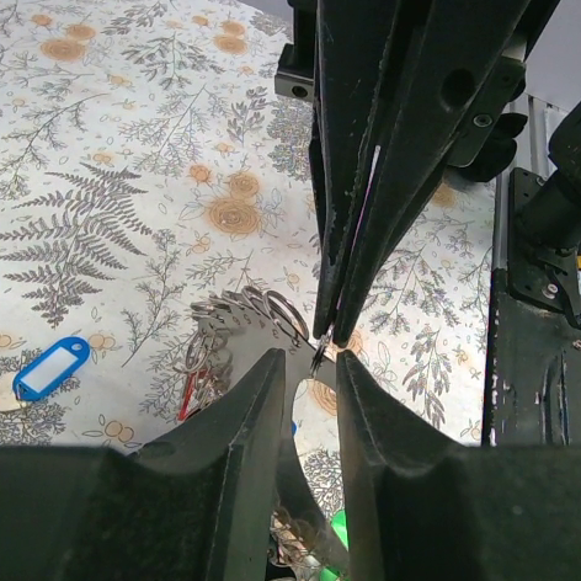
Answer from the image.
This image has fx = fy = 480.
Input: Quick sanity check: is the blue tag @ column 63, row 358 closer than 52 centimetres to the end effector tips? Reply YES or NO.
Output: YES
